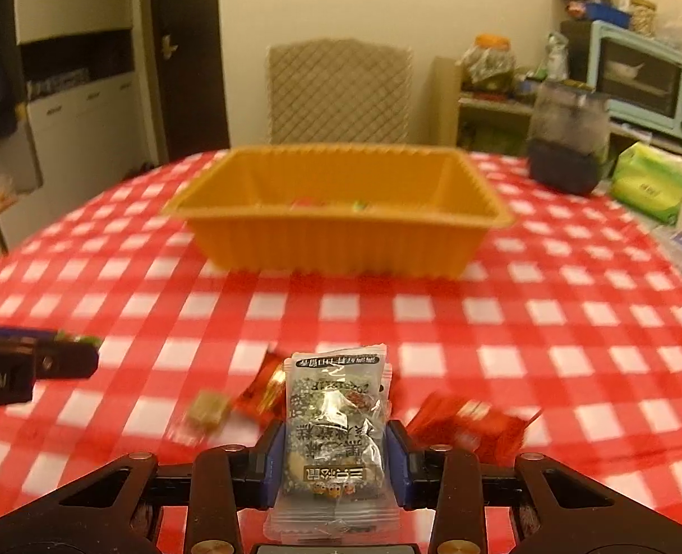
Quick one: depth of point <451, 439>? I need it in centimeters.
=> 19.3 centimeters
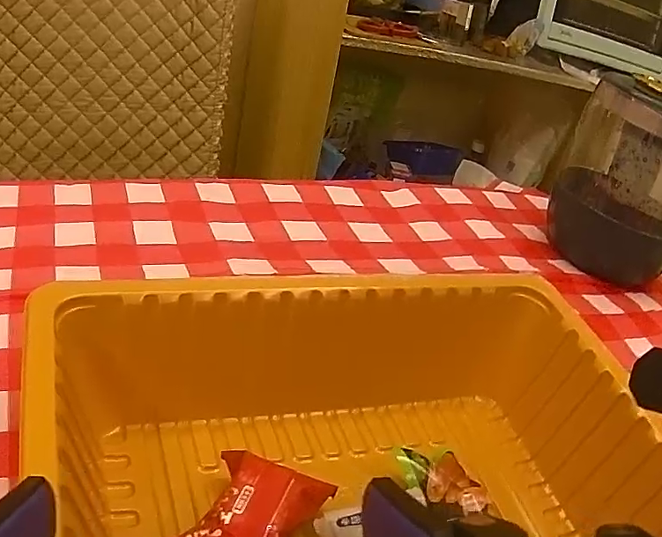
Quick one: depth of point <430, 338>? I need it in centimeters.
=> 34.1 centimeters
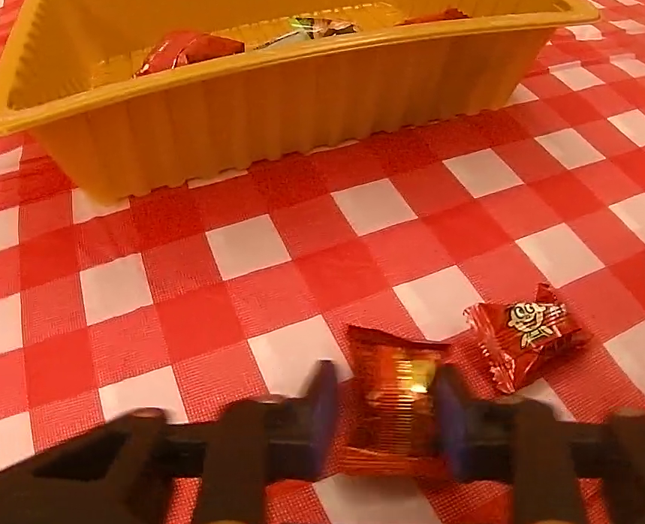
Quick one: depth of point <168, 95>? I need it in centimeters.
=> 19.6 centimeters
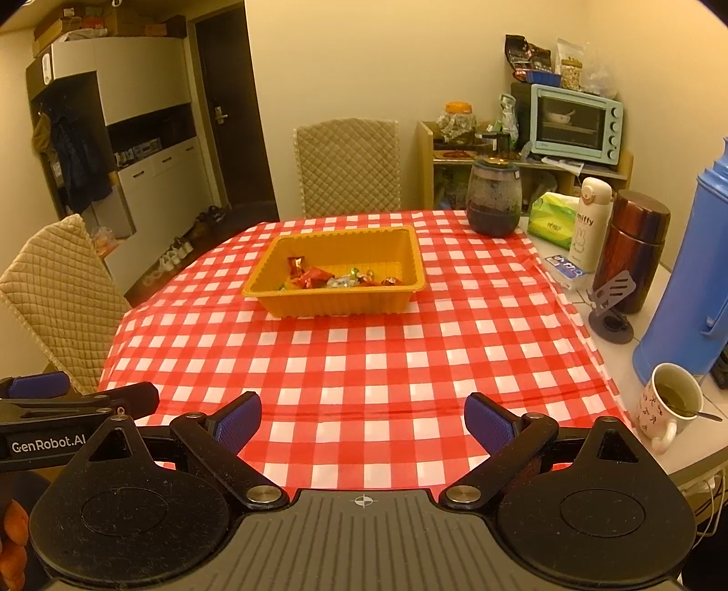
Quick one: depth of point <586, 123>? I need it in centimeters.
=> 103.4 centimeters
